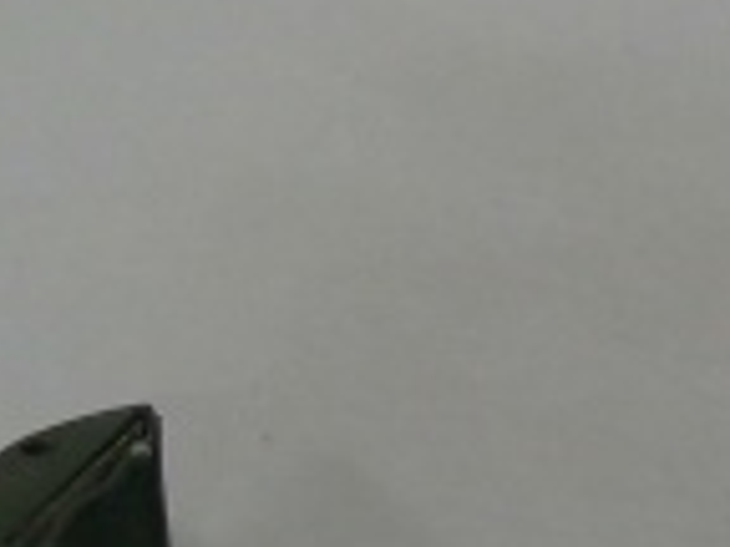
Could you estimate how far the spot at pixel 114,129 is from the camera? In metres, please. About 0.143 metres.
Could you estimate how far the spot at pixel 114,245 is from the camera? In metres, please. About 0.133 metres.
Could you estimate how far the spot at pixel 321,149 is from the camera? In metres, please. About 0.137 metres.
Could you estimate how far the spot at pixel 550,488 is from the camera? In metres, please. About 0.108 metres.
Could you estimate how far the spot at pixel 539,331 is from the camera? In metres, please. About 0.119 metres.
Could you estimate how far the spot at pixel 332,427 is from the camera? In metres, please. About 0.116 metres.
